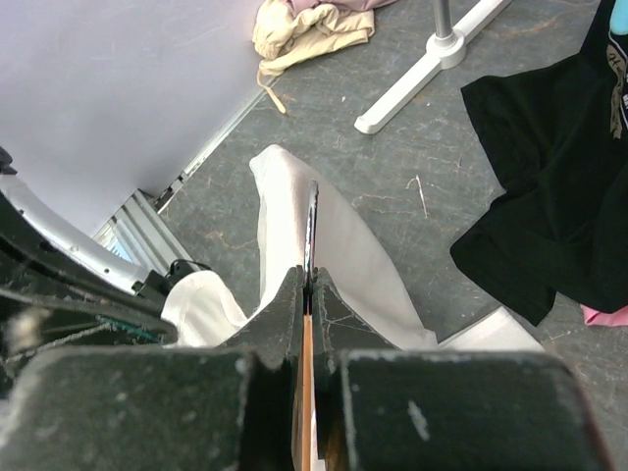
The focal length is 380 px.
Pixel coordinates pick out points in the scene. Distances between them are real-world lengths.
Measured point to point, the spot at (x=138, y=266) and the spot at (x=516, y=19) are 65.6 centimeters apart.
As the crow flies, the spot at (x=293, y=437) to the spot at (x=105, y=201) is 77.9 centimeters.
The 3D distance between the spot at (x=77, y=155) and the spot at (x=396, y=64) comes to 56.2 centimeters.
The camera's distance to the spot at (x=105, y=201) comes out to 73.0 centimeters.
